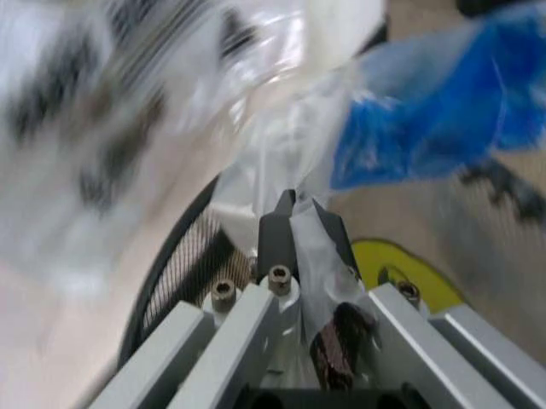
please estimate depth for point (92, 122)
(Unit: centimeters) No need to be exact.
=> approximately 22 cm
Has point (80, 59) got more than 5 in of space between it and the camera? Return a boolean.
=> true
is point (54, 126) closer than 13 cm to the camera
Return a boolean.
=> false
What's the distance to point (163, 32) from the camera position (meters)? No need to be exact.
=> approximately 0.25 m
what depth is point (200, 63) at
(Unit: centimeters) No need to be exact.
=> approximately 29 cm
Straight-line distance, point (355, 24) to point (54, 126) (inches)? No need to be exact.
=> approximately 20 in
